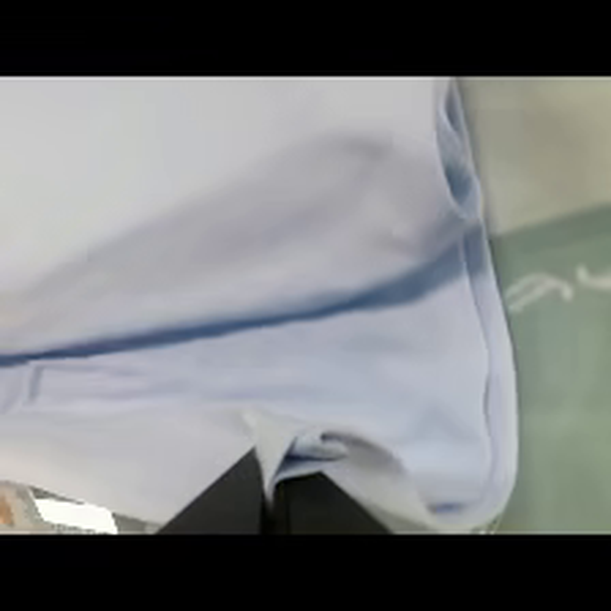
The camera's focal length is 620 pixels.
[request] Is it more than 100 millimeters from the camera to point <541, 492>?
A) No
B) Yes
[reply] B)
[request] how far is point <590, 257> from point <503, 102> in real life
A) 33 millimeters
B) 95 millimeters
C) 56 millimeters
[reply] C)
[request] Where along the depth axis is point <516, 96>, counting from the camera?
A) 392 millimeters
B) 137 millimeters
C) 195 millimeters
D) 277 millimeters
[reply] C)
[request] Point <538, 282> is how far from the camera?
A) 332 millimeters
B) 211 millimeters
[reply] B)
